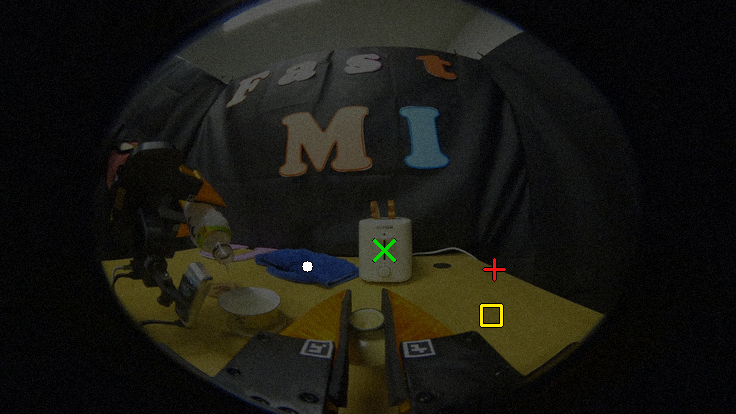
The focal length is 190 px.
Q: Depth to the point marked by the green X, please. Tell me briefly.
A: It's about 423mm away.
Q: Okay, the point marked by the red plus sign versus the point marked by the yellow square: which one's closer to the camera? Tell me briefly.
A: The point marked by the yellow square is nearer.
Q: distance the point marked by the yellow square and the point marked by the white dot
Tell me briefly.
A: Best guess: 448mm.
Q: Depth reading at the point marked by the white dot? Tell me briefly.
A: The point marked by the white dot sits about 460mm away.
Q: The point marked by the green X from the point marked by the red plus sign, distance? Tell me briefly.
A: ~350mm
